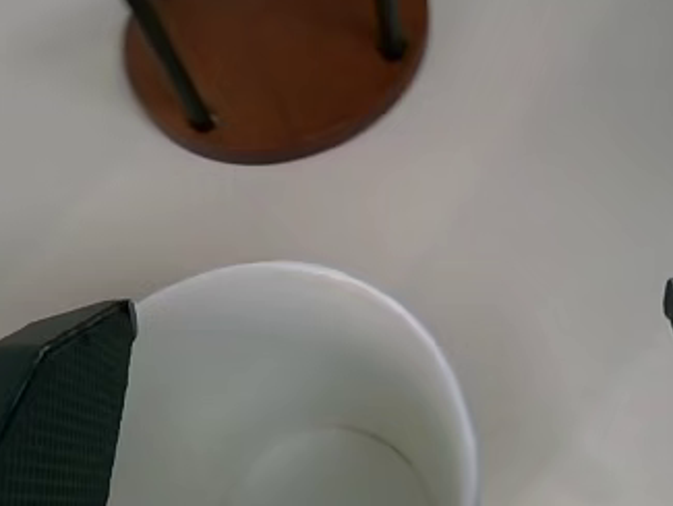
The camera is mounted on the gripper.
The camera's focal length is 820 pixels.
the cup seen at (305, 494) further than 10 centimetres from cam Yes
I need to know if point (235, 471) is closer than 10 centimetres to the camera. No
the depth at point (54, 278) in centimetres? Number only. 24.9
